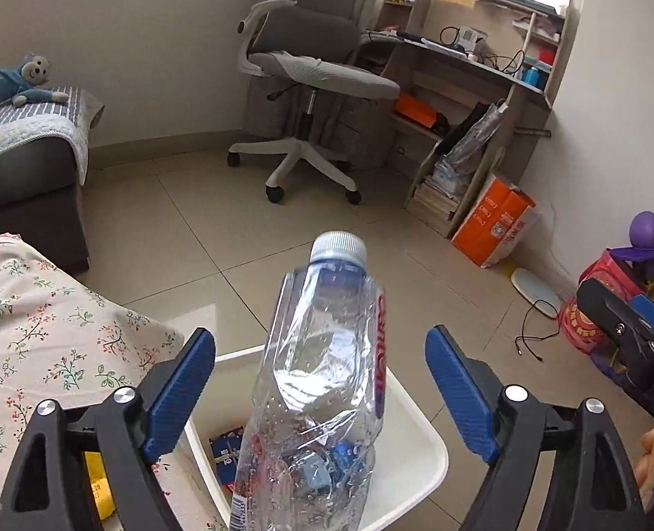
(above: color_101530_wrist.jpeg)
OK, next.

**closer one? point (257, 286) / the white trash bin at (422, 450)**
white trash bin at (422, 450)

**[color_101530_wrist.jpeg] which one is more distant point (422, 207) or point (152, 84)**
point (422, 207)

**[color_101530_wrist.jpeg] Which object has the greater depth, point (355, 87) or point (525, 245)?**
point (525, 245)

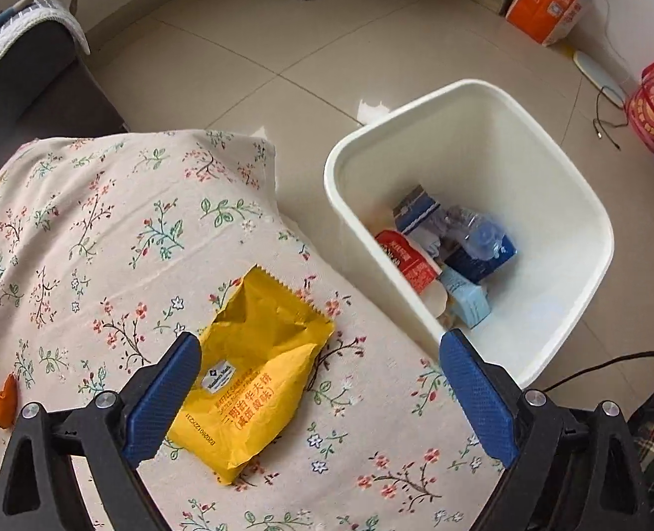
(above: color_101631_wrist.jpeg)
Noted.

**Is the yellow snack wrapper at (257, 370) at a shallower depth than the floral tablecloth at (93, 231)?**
yes

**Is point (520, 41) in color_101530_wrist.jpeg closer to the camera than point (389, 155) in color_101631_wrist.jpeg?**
no

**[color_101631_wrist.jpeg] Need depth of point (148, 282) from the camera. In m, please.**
0.175

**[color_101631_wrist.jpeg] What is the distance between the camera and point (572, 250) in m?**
0.247

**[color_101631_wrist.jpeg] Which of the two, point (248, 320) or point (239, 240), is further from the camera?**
point (239, 240)

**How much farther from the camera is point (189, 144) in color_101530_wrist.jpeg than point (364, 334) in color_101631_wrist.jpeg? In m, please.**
0.992

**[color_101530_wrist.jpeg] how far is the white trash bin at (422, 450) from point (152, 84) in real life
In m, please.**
1.315

